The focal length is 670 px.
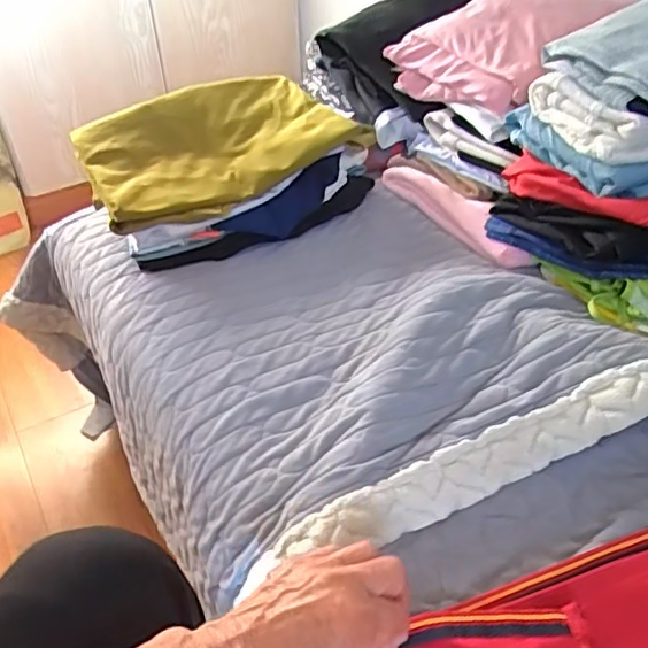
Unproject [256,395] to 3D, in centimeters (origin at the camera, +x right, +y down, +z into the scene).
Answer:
(-6.0, 6.4, 59.9)

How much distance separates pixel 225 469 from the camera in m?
0.56

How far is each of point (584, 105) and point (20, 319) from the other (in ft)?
2.59

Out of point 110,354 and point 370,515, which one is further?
point 110,354

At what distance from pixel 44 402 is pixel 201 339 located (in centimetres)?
65.4

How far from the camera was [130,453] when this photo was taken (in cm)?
80.4

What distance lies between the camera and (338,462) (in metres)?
0.51

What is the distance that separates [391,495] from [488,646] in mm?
121

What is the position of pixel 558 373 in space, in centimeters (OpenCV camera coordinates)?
(19.6, 4.2, 55.8)

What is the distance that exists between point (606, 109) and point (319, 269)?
32.3 centimetres

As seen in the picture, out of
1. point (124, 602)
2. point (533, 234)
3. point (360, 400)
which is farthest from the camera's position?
point (533, 234)

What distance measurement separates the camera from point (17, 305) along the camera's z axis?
0.96 m

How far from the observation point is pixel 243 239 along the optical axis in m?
0.78

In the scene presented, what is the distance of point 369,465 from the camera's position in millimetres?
509

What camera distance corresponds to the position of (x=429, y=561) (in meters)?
0.48

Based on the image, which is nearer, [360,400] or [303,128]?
[360,400]

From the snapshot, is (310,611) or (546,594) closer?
(310,611)

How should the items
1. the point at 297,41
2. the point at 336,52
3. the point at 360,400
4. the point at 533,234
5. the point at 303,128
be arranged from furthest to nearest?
the point at 297,41 → the point at 336,52 → the point at 303,128 → the point at 533,234 → the point at 360,400

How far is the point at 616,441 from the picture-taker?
55.0 centimetres

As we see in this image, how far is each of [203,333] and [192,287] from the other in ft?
0.28

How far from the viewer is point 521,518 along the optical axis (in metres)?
0.51

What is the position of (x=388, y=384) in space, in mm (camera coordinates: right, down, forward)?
(55, 51, 562)

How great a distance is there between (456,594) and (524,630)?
2.11 inches
